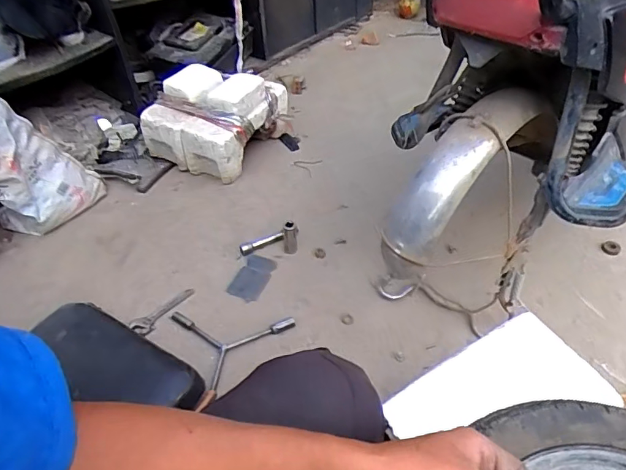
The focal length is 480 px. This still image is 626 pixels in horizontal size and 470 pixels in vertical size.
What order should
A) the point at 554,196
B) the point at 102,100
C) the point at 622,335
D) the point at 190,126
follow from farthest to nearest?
the point at 102,100 > the point at 190,126 > the point at 622,335 > the point at 554,196

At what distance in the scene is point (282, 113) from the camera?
1.37 metres

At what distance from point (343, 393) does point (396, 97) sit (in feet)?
4.06

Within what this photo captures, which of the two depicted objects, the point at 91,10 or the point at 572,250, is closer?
the point at 572,250

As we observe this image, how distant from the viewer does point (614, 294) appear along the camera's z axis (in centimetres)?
93.2

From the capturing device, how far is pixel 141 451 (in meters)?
0.35

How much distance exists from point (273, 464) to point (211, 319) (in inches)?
22.70

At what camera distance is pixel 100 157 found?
126.6 centimetres

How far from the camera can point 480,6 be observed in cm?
52.7

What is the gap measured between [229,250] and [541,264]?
2.136 feet

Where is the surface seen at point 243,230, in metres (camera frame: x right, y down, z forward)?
(-0.160, -0.011, 1.097)

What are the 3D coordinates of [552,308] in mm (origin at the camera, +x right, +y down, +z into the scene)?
(460, 141, 912)

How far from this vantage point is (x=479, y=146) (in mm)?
616

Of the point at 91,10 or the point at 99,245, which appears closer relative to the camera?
the point at 99,245

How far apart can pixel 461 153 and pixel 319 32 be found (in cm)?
155.8

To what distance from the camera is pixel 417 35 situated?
6.419 ft

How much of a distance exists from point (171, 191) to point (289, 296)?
44.5 centimetres

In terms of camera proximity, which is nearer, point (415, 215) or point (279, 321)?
point (415, 215)

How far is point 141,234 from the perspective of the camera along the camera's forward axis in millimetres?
1101

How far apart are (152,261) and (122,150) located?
16.13 inches

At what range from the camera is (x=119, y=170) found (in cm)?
120.1

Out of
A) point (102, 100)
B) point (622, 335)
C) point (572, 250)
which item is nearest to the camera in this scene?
point (622, 335)

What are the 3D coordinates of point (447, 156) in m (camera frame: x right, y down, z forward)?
(0.177, -0.104, 0.628)
